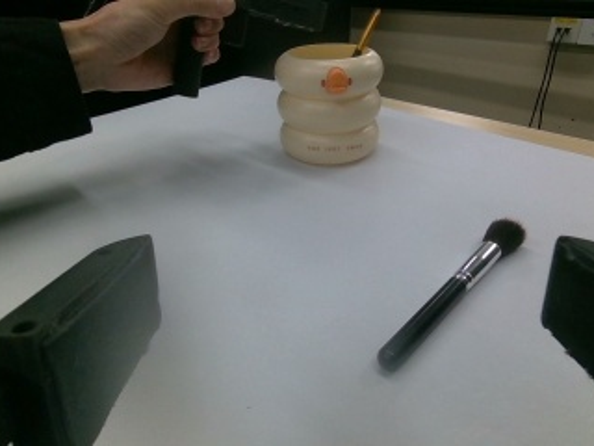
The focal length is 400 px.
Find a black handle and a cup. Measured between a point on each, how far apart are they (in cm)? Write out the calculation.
Black handle: pixel (396, 350), depth ≈ 19.8 cm
Cup: pixel (329, 80), depth ≈ 34.2 cm
Difference in the image plane ≈ 18.5 cm
Depth difference = 34.2 - 19.8 = 14.4 cm
Straight-line distance = √(difference in the image plane² + depth difference²) = √(18.5² + 14.4²) = 23.4 cm
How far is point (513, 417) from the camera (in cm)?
17.5
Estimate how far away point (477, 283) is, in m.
0.248
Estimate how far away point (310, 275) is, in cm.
26.0
